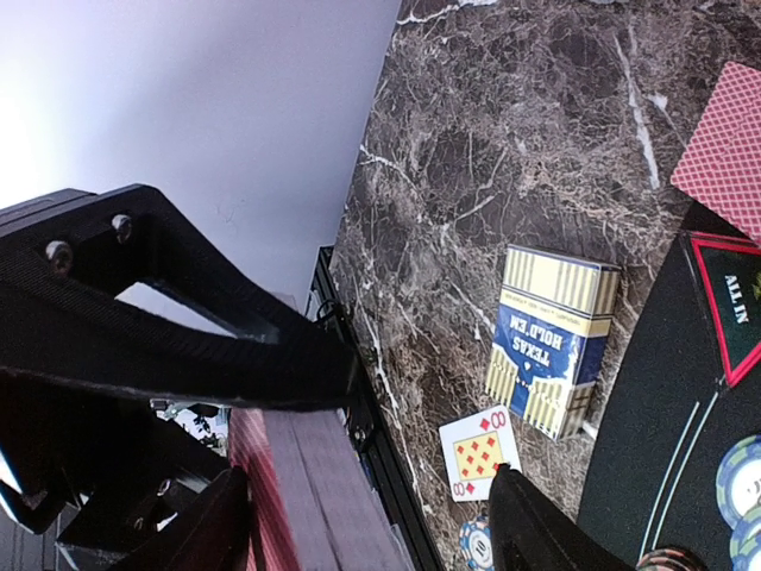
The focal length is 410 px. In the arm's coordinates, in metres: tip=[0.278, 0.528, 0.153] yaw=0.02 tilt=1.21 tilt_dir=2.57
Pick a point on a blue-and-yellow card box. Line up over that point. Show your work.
Blue-and-yellow card box: at (555, 297)
Going straight down, the gripper lands at: (647, 413)
Error right in the image ≈ -0.043 m
Error up in the image ≈ 0.056 m
Image right, in the arm's axes = (cos(yaw), sin(yaw)) = (cos(0.02), sin(0.02)) = (1.000, 0.020)
Image up, in the arm's axes = (-sin(yaw), cos(yaw)) = (-0.020, 1.000)
Move = error right × image right + error up × image up = -0.043 × (1.000, 0.020) + 0.056 × (-0.020, 1.000) = (-0.044, 0.055) m
Target = tip + move = (0.278, 0.528) + (-0.044, 0.055) = (0.234, 0.583) m
Length of the move = √((-0.044)² + 0.055²) = 0.070 m
Lined up already (within 0.02 m)? 0.070 ≥ 0.02, so no
